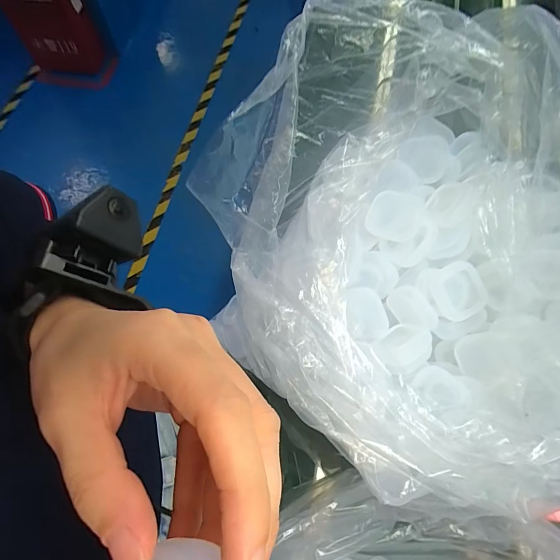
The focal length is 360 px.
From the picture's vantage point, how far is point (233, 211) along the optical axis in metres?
0.370

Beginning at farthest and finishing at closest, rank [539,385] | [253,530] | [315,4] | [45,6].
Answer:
[45,6] > [315,4] > [539,385] > [253,530]

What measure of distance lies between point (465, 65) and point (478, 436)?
0.319 meters

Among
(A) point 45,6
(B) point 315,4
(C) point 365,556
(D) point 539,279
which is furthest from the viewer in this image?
(A) point 45,6

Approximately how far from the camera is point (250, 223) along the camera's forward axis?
37.5 cm

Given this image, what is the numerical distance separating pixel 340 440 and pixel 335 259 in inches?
6.29

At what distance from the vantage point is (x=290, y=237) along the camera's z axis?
0.376m

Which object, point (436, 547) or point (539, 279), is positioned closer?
point (539, 279)

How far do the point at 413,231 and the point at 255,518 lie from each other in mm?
344

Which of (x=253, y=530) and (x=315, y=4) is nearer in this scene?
(x=253, y=530)

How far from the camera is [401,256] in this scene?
386mm

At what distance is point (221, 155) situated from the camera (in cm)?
32.7

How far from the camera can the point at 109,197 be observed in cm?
17.6

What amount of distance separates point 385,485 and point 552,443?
13.2cm

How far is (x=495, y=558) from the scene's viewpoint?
431 millimetres

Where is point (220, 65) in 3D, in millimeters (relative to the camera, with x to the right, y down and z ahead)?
(-351, -1252, 2267)

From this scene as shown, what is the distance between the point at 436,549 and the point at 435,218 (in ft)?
1.413

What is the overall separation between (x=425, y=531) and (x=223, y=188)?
48.0 centimetres

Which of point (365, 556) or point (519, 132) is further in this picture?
point (365, 556)

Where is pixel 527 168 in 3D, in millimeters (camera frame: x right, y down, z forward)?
(215, -94, 322)

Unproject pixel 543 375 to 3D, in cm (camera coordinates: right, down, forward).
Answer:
(20.7, 7.6, 27.6)

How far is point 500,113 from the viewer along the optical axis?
36.3cm

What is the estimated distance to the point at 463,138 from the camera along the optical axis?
41.4 centimetres
